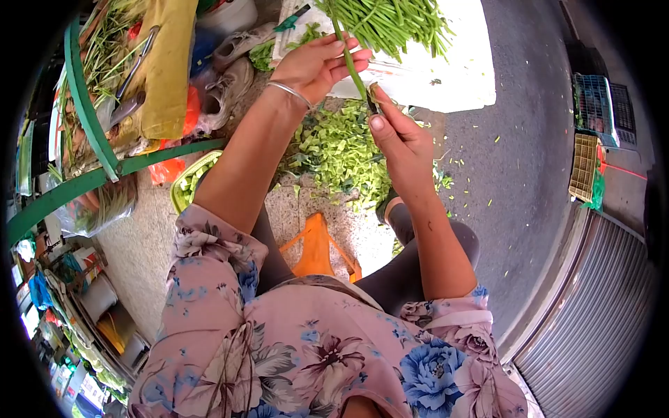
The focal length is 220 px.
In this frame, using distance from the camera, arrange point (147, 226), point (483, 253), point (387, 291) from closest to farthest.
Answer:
point (387, 291) → point (147, 226) → point (483, 253)

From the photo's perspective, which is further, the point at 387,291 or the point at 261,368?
the point at 387,291

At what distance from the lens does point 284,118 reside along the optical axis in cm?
21.2

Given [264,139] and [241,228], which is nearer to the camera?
[264,139]

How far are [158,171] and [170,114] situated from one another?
0.385 metres

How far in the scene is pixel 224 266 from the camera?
210 millimetres

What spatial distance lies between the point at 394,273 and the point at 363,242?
41.3 cm

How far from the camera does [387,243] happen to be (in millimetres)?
815

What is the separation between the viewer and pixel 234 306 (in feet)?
0.610

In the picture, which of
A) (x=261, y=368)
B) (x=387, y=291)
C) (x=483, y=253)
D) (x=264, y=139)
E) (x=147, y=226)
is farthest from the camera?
(x=483, y=253)

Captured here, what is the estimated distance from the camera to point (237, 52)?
0.473m

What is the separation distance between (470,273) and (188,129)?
74.3 cm

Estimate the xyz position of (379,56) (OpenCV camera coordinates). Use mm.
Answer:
(98, -361, 370)

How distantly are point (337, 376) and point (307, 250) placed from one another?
1.482 feet

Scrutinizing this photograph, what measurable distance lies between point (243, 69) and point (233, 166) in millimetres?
561

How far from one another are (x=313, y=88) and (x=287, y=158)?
19.64 inches

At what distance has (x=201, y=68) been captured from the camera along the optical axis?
1.513 feet

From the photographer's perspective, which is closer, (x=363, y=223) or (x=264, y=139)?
(x=264, y=139)

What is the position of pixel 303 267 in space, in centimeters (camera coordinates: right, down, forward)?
(-8.2, 12.3, 53.1)

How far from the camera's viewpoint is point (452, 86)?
39.7cm

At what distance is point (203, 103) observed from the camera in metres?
0.512

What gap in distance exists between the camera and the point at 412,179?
0.223 m

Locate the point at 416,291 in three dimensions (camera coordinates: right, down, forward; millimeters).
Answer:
(149, 134, 359)
